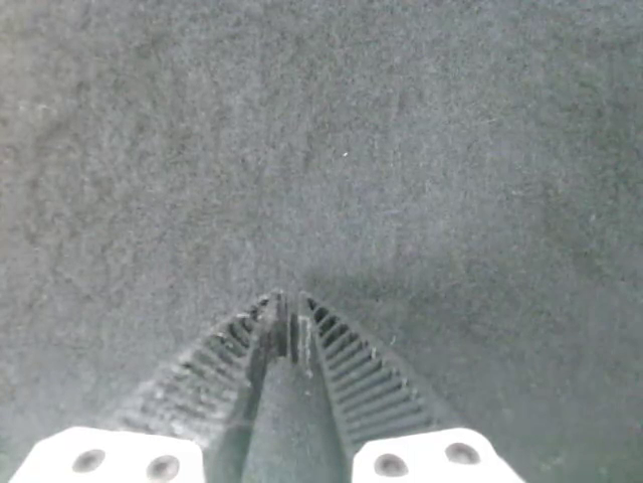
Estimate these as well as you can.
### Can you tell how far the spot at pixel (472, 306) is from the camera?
12.6 centimeters

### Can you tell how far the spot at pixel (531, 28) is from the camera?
14.1 centimeters

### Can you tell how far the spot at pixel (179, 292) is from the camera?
13.2 centimeters

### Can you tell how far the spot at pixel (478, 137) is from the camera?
13.5 centimeters

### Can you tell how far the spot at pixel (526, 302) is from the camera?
12.6 centimeters

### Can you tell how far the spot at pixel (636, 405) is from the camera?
12.2 centimeters

